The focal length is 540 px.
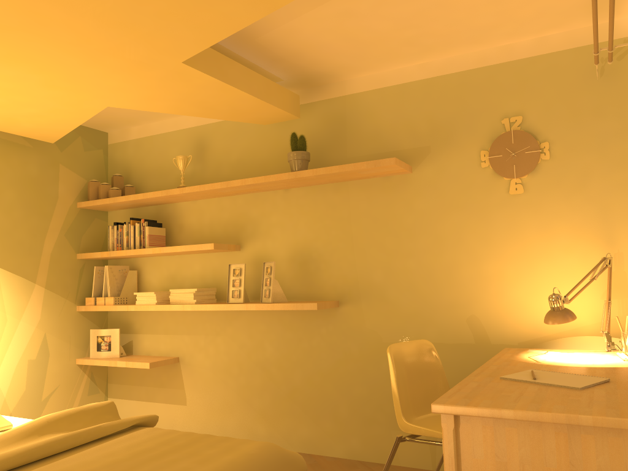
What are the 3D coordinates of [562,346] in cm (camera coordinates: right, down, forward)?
(130, 58, 284)

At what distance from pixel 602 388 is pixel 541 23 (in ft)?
6.34

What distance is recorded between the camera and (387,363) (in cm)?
329

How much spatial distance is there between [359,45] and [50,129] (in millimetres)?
2083

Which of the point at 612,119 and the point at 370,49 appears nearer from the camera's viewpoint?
the point at 612,119

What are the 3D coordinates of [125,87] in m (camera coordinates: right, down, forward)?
(-1.00, -0.78, 2.87)

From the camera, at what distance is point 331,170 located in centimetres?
321

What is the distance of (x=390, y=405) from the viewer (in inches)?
128

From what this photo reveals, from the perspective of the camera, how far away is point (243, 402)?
3.76 metres

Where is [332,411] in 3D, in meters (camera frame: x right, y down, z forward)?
(0.11, 1.11, 3.44)

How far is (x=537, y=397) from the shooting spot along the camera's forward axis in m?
1.68

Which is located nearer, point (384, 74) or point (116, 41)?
point (116, 41)

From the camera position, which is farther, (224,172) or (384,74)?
(224,172)

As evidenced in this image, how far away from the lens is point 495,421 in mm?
1598

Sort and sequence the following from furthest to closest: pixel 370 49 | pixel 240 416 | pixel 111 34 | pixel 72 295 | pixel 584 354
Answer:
pixel 72 295, pixel 240 416, pixel 370 49, pixel 584 354, pixel 111 34

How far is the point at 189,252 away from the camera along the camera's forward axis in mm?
3821

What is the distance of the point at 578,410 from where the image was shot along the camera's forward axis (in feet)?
4.94

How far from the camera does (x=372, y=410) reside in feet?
10.9

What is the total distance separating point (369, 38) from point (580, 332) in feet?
6.24

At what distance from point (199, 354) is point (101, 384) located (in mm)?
975

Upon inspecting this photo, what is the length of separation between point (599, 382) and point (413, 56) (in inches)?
82.3

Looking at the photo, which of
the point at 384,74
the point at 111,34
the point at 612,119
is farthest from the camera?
the point at 384,74

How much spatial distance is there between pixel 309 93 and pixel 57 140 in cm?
198
